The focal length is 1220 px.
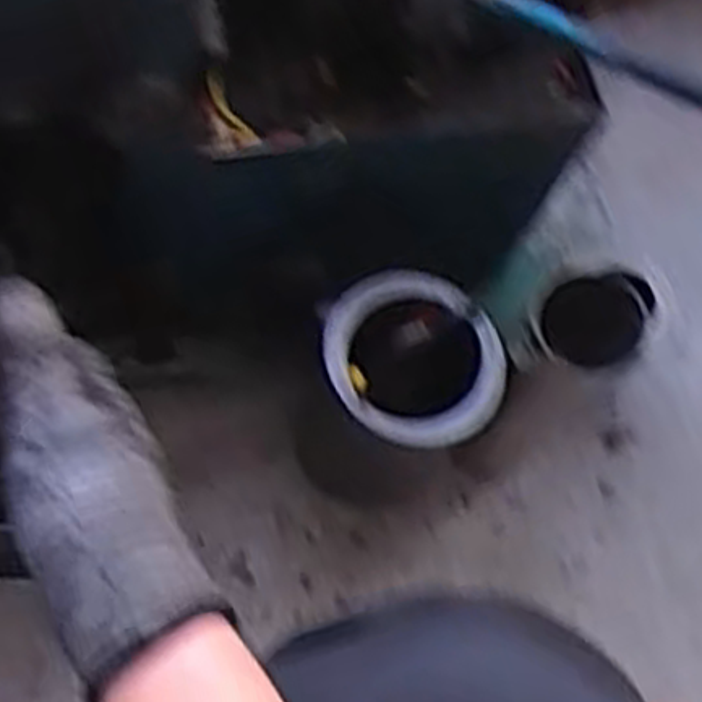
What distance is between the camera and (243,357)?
99.1 centimetres

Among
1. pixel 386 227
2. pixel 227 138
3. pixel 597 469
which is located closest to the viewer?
pixel 227 138

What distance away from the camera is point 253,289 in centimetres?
92.4

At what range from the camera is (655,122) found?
3.384ft

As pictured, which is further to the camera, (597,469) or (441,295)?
(597,469)

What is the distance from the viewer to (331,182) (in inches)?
32.30

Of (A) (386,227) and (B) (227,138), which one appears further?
(A) (386,227)

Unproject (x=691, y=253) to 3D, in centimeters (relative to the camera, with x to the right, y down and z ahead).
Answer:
(28.6, -8.3, 109.3)

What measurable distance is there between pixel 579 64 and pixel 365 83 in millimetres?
142

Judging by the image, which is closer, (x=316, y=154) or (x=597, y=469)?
(x=316, y=154)

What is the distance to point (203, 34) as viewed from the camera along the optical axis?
0.67 meters

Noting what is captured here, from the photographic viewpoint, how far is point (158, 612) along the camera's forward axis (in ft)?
1.32

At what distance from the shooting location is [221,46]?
0.69m

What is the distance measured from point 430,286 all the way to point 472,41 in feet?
0.54

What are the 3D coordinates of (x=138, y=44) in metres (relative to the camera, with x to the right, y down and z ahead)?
(-0.118, -0.171, 0.673)

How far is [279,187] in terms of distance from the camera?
2.684 ft

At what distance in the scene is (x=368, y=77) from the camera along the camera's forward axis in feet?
2.65

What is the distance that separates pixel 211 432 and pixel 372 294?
7.66 inches

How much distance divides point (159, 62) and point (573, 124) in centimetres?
29.2

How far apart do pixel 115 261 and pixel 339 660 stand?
0.49 meters

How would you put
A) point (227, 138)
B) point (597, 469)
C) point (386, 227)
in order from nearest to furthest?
point (227, 138), point (386, 227), point (597, 469)

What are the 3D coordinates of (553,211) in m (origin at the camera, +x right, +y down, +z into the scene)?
(0.166, -0.116, 1.053)

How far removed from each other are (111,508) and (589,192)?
0.72 meters
